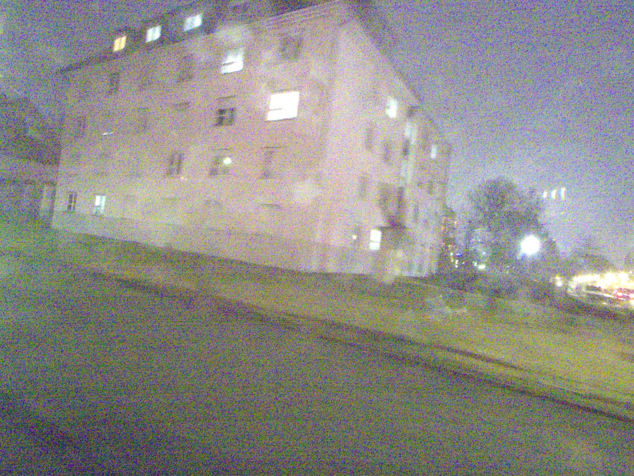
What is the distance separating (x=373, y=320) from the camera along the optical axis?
7.88 meters

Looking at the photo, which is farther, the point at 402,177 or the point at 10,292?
the point at 402,177

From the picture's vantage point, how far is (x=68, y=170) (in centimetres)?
2893

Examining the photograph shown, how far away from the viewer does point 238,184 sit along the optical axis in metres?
19.9

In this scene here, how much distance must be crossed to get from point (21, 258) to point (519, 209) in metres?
68.6

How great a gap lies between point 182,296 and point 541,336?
8.21m

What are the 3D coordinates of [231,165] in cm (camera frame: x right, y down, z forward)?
(-447, -362, 2028)

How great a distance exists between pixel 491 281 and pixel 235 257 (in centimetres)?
1433

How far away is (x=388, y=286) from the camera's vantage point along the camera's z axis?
638 inches

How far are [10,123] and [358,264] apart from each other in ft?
144

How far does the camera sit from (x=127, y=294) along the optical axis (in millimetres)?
8135

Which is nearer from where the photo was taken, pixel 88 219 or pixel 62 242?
pixel 62 242

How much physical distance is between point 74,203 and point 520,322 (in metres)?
29.9

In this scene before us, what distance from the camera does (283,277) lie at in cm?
1411

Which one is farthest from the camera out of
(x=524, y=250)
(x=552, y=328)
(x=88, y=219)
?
(x=524, y=250)

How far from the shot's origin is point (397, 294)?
1378 centimetres

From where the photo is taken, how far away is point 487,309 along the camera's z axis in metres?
13.8

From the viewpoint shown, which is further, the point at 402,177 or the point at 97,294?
the point at 402,177

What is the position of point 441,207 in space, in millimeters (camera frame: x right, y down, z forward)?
(11396, -2697, 36623)

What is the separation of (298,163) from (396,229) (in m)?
5.32

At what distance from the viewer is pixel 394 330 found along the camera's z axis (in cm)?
716

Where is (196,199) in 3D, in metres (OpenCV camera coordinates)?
(-6.68, -2.06, 21.37)

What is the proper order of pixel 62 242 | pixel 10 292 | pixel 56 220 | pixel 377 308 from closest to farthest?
pixel 10 292 < pixel 377 308 < pixel 62 242 < pixel 56 220
